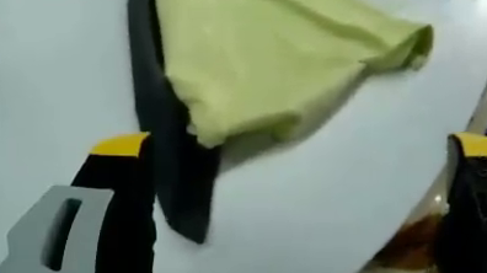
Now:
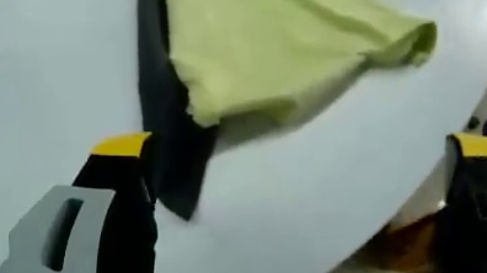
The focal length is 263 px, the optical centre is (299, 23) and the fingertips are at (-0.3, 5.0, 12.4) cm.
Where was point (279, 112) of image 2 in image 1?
[283, 127]
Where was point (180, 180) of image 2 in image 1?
[189, 204]
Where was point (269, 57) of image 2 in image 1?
[268, 68]
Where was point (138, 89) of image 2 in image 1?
[134, 104]
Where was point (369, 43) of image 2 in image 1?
[368, 50]
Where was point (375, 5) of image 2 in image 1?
[370, 10]
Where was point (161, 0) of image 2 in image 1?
[153, 11]
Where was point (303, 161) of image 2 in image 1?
[310, 176]
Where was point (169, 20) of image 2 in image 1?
[161, 32]
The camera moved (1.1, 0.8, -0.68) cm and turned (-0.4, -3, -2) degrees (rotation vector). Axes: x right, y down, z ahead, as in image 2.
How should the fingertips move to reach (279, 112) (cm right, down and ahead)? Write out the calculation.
Same point in image 1: (283, 127)
Lens distortion: small
With the camera's turn undone = (283, 127) rotated by (0.4, 3, 2) degrees = (293, 124)
Parallax in x = 293 - 279 = 14 px
Pixels from centre = 293 - 299 = -6 px
Depth = (focal length × move right - pixels from centre × move ahead) / parallax = (263 × 1.1 - (-6) × (-0.68)) / 14 = (289.3 - 4.08) / 14 = 285.22 / 14 = 20.4 cm
Right of the camera ≈ -1.6 cm
Down from the camera ≈ 7.2 cm
Offset = (right, down, depth) - fingertips = (-1.6, 7.2, 20.4) - (-0.3, 5.0, 12.4) = (-1.3, 2.2, 8.0) cm
Would closing now pinch that exact spot? no
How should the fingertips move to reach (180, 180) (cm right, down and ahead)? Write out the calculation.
Same point in image 1: (189, 204)
Lens distortion: too large to triangulate
Depth by eye ≈ 14.5 cm
Right of the camera ≈ -8.3 cm
Down from the camera ≈ 10.9 cm
Offset = (right, down, depth) - fingertips = (-8.3, 10.9, 14.5) - (-0.3, 5.0, 12.4) = (-8.0, 5.9, 2.1) cm
Would closing now pinch that exact spot? no
